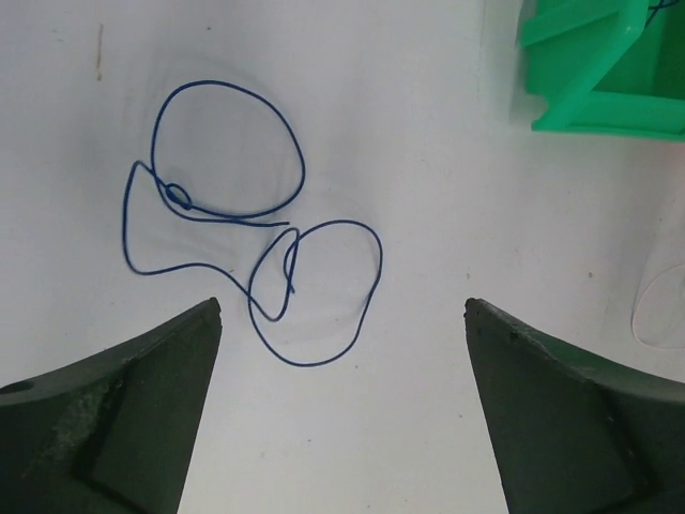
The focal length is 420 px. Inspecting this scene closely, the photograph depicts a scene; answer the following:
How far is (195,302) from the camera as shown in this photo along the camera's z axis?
0.23 meters

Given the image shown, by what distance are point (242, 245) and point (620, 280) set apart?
0.923ft

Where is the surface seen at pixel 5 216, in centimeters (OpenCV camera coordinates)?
(-16.5, -2.1, 20.0)

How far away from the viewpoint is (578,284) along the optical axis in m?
0.31

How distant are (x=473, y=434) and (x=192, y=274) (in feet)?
0.76

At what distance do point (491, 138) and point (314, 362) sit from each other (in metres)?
0.18

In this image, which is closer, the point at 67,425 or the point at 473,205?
the point at 67,425

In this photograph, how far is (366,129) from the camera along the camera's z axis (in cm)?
23.9

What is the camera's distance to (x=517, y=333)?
108 mm

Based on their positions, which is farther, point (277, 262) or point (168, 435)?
point (277, 262)

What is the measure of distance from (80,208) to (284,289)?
0.11 meters

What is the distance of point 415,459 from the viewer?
302 mm

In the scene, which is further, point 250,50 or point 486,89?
point 486,89

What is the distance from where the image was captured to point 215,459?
259 mm

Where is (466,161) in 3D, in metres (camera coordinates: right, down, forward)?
(0.075, -0.062, 0.261)

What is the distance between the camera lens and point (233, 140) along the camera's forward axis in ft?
0.72

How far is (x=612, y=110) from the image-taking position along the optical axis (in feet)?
0.76
